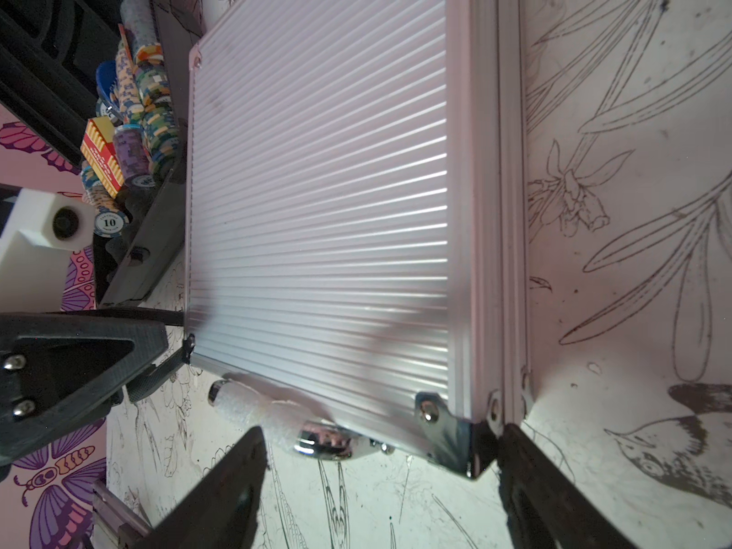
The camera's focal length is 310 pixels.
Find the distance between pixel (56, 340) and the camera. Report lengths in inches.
The depth is 6.8 inches.
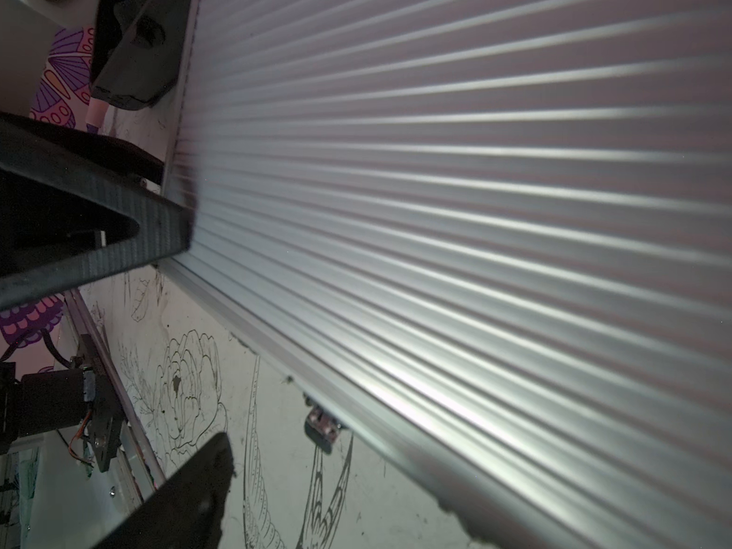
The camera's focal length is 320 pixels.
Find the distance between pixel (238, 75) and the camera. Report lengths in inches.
The depth is 4.1 inches.
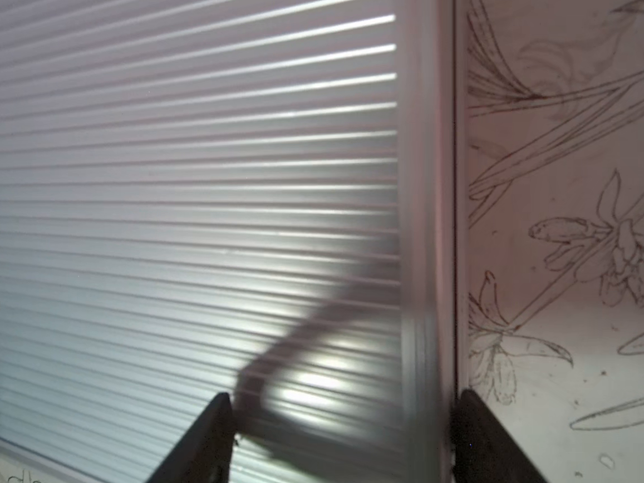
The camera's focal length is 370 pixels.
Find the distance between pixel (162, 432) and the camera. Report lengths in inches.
The depth is 4.7 inches.
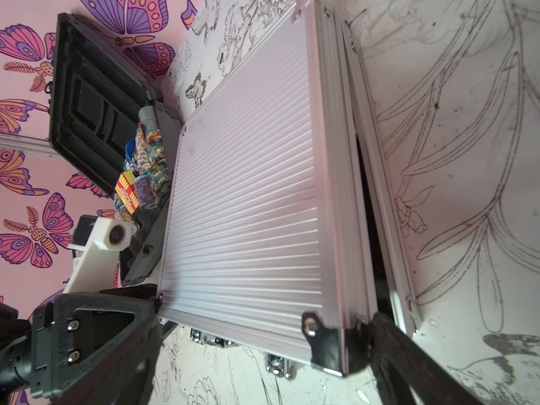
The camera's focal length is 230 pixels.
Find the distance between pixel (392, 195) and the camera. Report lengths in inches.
The depth is 6.4 inches.
